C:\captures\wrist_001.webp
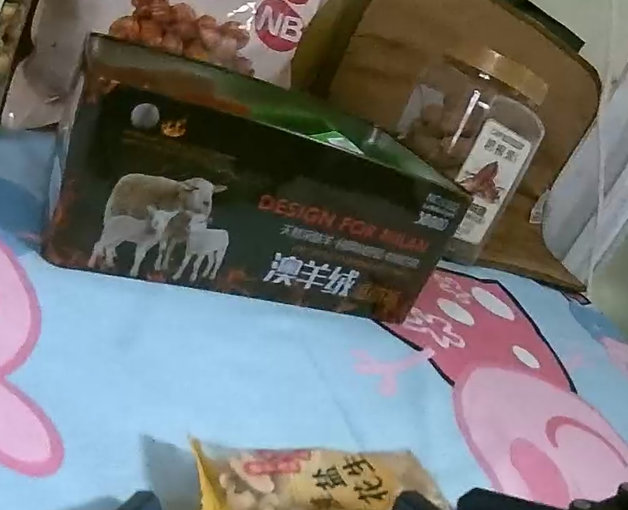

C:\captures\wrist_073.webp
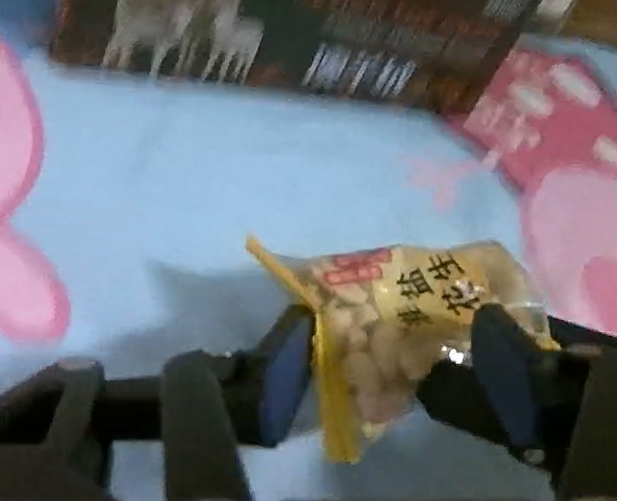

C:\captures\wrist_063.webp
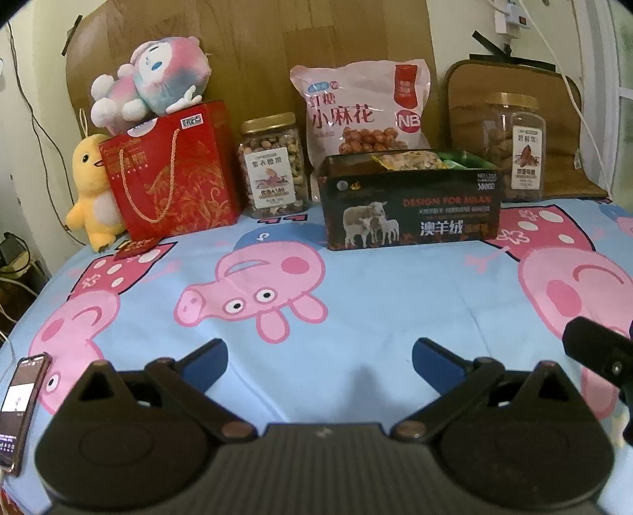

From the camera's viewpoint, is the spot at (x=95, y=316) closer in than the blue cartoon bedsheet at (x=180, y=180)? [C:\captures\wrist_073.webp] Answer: Yes
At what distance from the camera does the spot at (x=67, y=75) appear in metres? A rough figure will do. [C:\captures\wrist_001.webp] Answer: 0.35 m
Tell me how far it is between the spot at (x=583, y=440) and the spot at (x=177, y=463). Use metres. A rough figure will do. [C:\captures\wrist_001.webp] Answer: 0.25 m
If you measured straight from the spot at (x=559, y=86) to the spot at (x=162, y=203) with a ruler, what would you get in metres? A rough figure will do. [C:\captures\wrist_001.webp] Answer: 0.55 m
